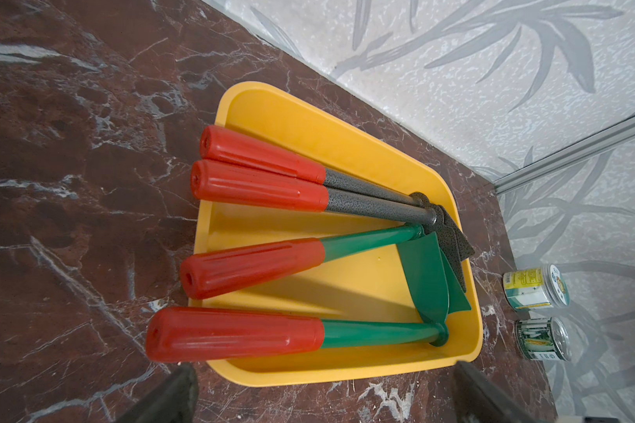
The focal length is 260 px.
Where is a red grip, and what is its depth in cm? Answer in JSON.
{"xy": [191, 335], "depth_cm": 13.5}
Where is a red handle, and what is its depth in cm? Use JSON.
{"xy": [214, 273], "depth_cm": 15.4}
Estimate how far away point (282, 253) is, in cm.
19.2
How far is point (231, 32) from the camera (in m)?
0.35
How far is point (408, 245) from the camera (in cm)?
38.7
